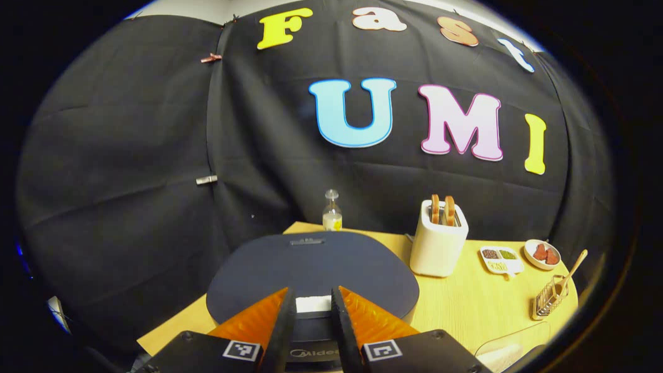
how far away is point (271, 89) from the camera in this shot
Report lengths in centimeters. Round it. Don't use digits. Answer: seventy-six centimetres
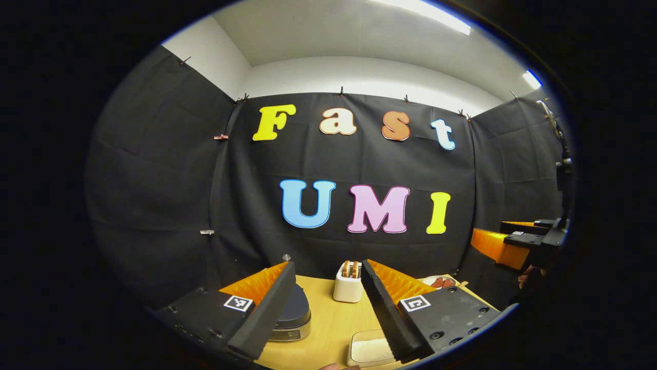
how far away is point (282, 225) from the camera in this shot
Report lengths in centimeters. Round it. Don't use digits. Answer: ninety-four centimetres
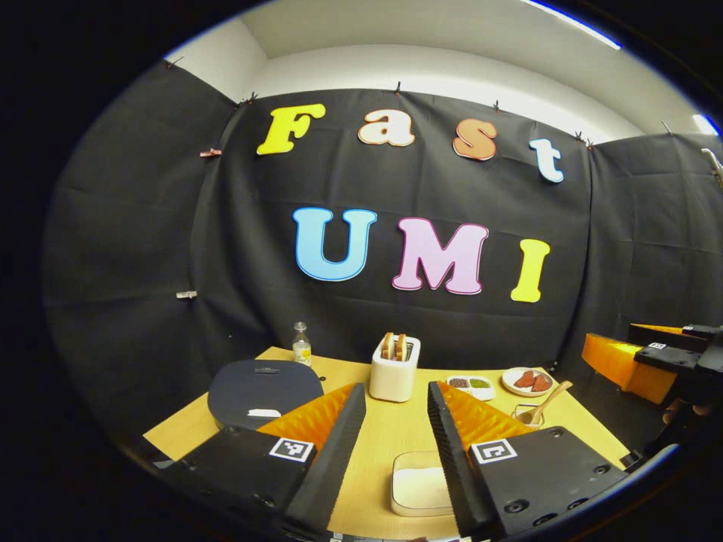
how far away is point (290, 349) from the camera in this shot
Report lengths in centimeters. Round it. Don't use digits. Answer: ninety-nine centimetres
